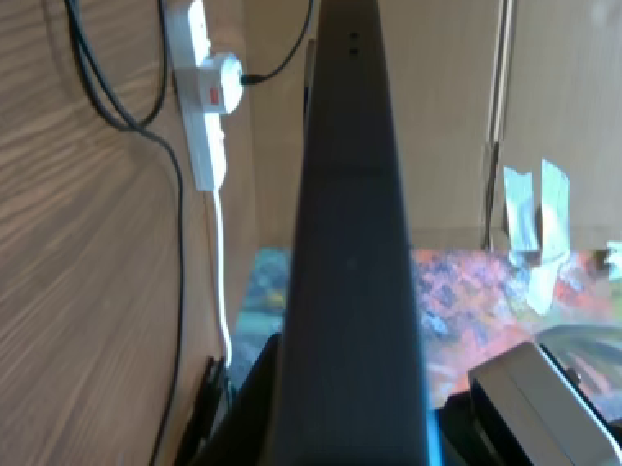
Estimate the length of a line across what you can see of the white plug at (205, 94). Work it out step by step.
Actual size ~ 6.4 cm
Endpoints: (179, 99), (242, 88)
Size in pixels = sqrt((242 - 179)**2 + (99 - 88)**2) = 64 px
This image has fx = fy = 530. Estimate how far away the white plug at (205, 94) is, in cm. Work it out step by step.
Depth = focal length * actual size / size in pixels = 530 * 6.4 / 64 = 53.0 cm
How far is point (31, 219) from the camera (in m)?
0.282
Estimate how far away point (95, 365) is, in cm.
35.2
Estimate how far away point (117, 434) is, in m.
0.386
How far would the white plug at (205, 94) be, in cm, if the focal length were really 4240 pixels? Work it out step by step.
Depth = focal length * actual size / size in pixels = 4240 * 6.4 / 64 = 424.0 cm
